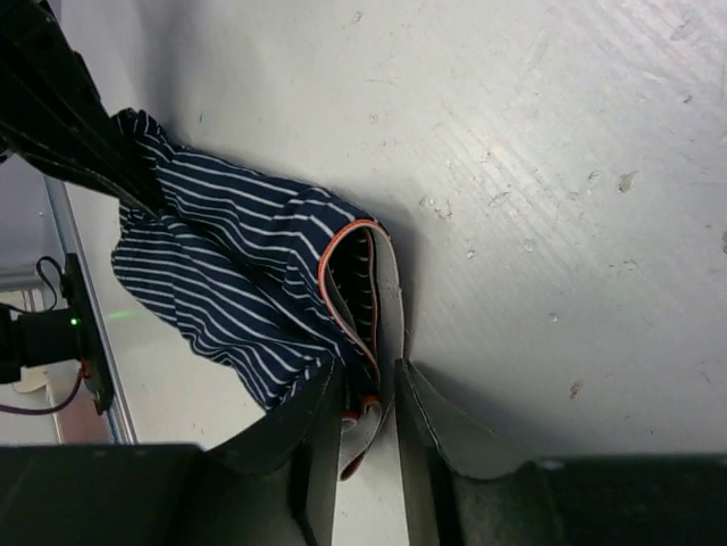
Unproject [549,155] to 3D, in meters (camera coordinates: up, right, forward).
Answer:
(0.030, 0.043, 0.109)

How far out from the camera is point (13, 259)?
2.578 ft

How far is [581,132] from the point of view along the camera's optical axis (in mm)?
102

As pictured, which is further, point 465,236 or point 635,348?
point 465,236

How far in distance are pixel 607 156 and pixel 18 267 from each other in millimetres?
978

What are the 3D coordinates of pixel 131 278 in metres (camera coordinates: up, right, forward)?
(0.001, -0.163, 0.300)

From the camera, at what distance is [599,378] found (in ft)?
0.35

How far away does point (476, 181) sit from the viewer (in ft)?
0.41

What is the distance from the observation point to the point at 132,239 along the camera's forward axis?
11.71 inches

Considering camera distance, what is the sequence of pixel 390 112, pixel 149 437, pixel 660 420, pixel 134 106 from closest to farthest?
pixel 660 420
pixel 390 112
pixel 134 106
pixel 149 437

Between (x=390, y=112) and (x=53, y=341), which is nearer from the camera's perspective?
(x=390, y=112)

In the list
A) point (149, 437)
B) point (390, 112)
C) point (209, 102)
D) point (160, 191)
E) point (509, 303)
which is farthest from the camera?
point (149, 437)

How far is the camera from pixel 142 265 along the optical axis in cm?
28.8

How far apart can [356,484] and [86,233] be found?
484mm

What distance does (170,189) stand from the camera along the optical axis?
24.8 cm

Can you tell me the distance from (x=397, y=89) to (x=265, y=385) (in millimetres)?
123

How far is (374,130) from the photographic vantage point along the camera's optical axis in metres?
0.15

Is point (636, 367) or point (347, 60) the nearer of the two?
point (636, 367)

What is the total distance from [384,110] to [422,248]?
0.05 meters

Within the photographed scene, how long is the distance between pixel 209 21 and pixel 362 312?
182mm

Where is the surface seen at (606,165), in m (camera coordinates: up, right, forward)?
(0.026, 0.052, 0.099)

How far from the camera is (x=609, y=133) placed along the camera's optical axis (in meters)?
0.10
